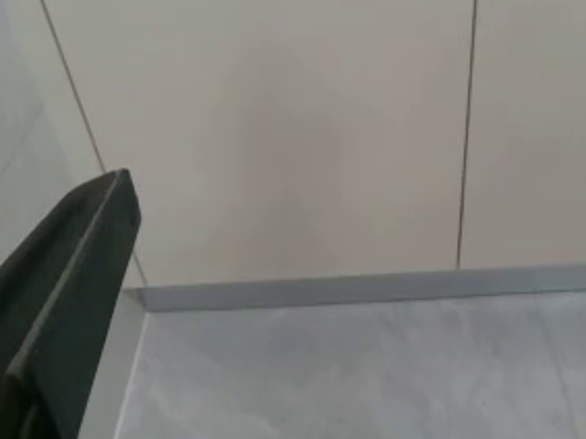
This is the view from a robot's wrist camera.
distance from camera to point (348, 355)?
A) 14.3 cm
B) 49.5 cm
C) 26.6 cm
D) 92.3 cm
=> D) 92.3 cm
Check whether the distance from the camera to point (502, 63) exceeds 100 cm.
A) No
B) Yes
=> A) No
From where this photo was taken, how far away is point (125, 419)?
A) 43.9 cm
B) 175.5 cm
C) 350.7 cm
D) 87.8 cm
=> D) 87.8 cm
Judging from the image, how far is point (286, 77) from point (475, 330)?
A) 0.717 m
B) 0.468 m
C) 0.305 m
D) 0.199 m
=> B) 0.468 m
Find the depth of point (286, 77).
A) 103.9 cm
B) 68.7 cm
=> B) 68.7 cm
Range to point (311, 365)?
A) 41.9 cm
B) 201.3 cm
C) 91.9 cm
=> C) 91.9 cm
